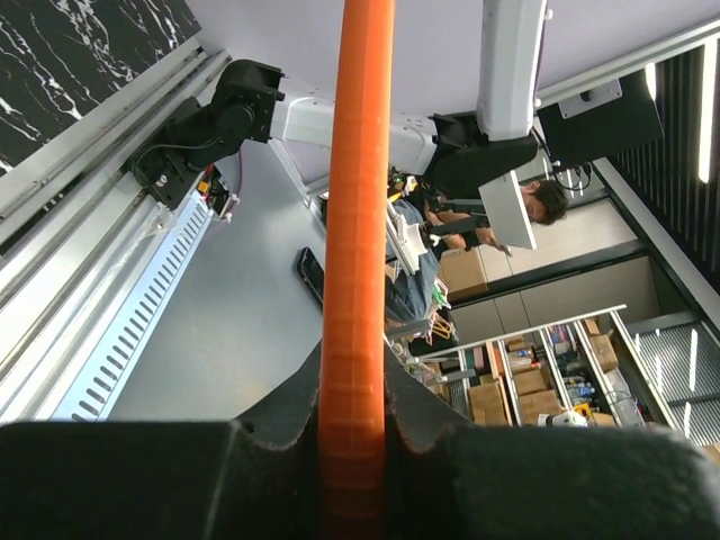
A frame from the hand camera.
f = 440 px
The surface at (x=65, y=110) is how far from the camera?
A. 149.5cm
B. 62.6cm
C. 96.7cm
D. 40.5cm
D.
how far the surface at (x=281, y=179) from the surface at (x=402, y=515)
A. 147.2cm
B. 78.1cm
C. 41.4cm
B.
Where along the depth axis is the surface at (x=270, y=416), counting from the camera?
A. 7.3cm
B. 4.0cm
A.
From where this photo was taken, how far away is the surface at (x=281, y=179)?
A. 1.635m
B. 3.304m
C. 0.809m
C.
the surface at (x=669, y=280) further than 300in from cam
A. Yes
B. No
B.
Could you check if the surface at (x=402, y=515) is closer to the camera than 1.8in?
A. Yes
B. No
B.
